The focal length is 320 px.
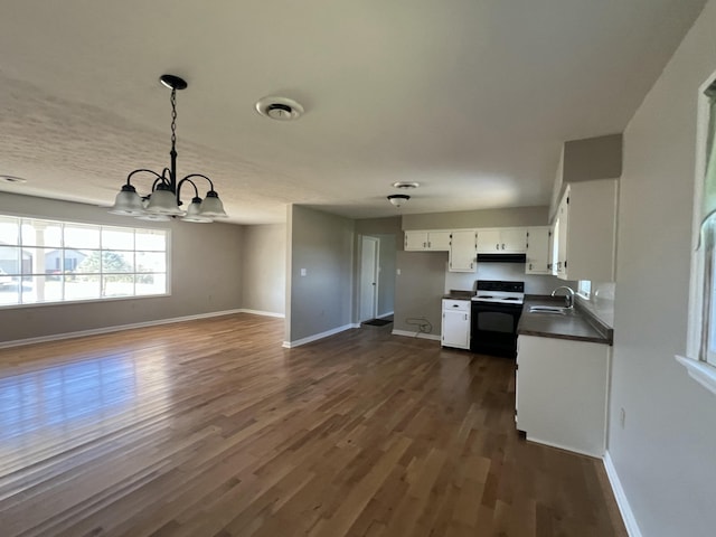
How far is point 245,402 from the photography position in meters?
3.28

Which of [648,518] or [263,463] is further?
[263,463]

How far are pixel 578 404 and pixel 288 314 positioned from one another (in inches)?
164

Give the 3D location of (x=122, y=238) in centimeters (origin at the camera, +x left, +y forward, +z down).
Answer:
(481, 663, -61)

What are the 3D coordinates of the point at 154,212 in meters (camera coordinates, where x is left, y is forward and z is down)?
(1.19, 1.91, -0.33)

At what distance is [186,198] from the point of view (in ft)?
15.9

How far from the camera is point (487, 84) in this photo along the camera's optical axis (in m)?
1.71

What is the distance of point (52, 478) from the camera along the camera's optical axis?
2111 millimetres

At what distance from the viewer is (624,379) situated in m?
2.04

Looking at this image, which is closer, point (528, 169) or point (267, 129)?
point (267, 129)

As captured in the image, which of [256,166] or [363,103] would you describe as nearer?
[363,103]

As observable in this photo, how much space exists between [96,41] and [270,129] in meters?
1.06

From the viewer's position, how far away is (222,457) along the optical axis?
236 centimetres

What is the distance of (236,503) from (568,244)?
2810 mm

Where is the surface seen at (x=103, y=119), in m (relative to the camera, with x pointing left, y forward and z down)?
(1.79, 2.29, -1.05)

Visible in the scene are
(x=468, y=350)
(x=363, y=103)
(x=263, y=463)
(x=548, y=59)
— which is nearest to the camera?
(x=548, y=59)

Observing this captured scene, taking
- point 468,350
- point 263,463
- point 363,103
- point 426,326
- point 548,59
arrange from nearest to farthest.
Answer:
point 548,59 < point 363,103 < point 263,463 < point 468,350 < point 426,326

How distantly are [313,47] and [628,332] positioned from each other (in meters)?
2.40

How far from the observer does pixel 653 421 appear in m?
1.57

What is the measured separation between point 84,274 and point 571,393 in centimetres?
765

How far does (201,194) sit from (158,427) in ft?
10.3

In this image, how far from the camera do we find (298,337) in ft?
18.3

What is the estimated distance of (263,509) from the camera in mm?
1874
